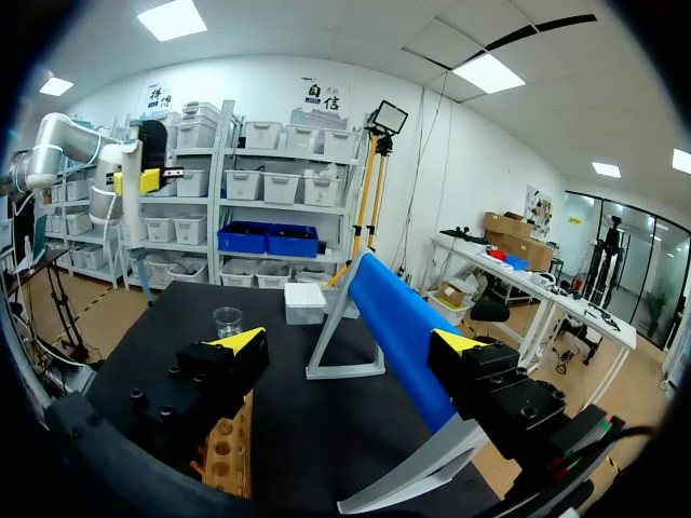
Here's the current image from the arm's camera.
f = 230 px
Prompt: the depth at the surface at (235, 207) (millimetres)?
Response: Estimated at 2106 millimetres.

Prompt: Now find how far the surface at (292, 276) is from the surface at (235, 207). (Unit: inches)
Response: roughly 37.1 inches

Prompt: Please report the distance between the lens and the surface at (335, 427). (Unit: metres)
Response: Around 0.292 metres.

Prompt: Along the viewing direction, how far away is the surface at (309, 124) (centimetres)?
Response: It's roughly 203.7 centimetres from the lens.

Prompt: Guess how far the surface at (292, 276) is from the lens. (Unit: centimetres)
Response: The depth is 203.6 centimetres.

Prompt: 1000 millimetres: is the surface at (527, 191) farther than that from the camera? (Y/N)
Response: Y

